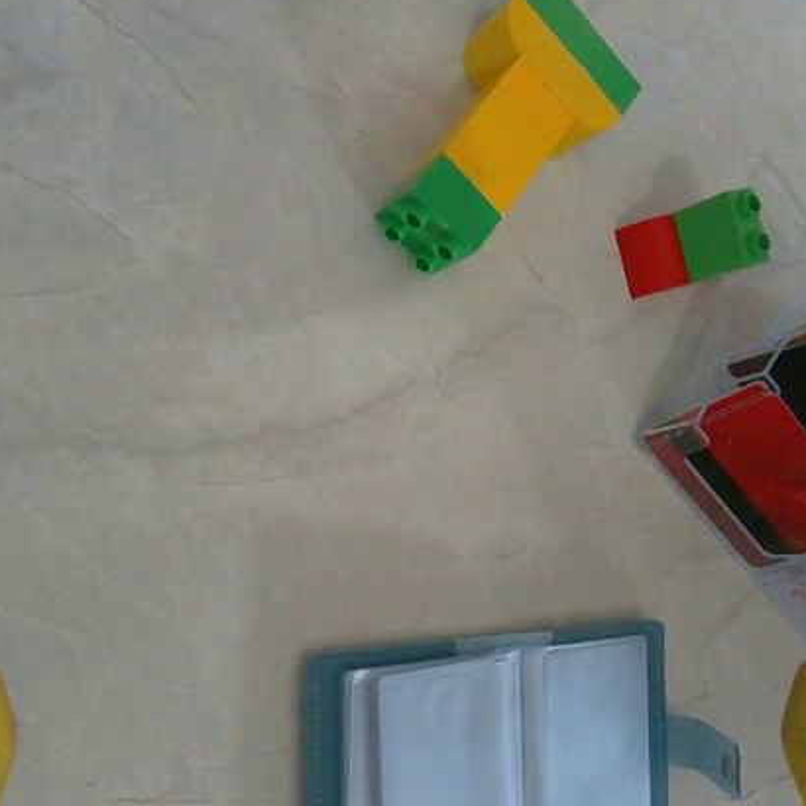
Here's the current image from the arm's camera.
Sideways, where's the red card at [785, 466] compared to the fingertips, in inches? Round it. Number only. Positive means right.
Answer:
6
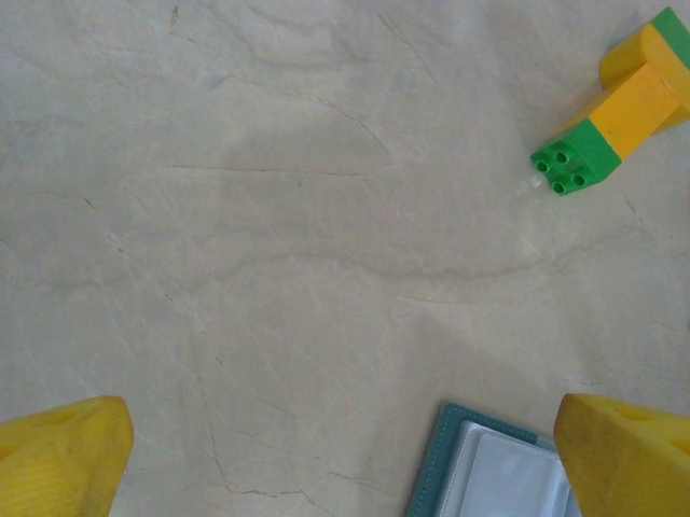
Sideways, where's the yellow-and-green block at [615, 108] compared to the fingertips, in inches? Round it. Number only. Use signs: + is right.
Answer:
6
